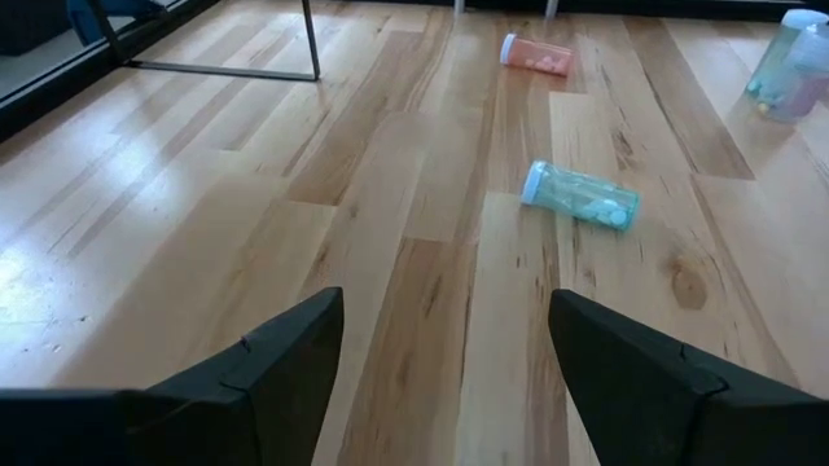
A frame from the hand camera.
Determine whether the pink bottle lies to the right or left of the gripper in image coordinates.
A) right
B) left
A)
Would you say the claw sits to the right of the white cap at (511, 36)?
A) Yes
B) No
B)
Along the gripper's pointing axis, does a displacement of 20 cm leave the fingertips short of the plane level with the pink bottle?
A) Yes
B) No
A)
